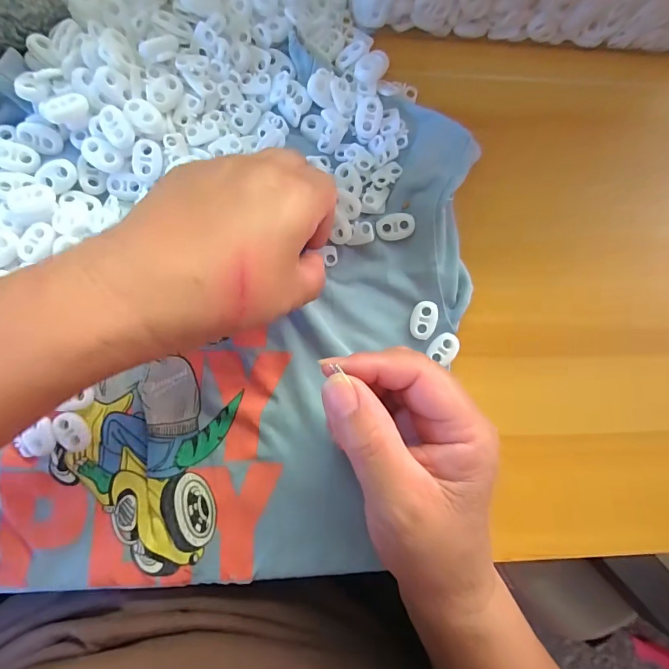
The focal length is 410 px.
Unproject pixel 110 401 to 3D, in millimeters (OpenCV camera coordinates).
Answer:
(-124, 37, 229)

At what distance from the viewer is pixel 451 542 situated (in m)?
0.16

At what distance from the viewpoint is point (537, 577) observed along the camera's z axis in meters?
0.49

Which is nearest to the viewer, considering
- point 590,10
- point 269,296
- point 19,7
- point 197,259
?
point 197,259

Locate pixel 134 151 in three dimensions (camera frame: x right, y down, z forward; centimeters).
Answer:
(-10.9, -10.0, 22.6)

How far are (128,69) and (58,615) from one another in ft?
1.01

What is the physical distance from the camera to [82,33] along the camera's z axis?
0.22 metres

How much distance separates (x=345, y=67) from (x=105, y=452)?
0.858 feet

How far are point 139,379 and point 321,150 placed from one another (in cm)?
16.9

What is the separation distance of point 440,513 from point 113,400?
0.18 meters

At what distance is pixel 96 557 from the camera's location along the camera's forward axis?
0.22m

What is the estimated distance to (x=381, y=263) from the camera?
24.4 centimetres

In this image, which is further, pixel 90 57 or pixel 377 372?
pixel 90 57

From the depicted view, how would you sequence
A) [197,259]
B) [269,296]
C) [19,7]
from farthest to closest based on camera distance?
[19,7] > [269,296] > [197,259]

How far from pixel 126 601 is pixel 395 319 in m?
0.22

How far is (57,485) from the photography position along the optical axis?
0.22 m

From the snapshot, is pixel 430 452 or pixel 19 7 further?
pixel 19 7

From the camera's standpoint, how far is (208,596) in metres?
0.23

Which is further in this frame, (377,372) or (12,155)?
(12,155)

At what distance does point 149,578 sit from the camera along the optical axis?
0.22m

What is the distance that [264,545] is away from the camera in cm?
22.8

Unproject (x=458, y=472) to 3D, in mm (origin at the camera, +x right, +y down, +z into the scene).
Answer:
(50, 55, 166)

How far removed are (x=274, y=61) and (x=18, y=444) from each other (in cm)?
25.7
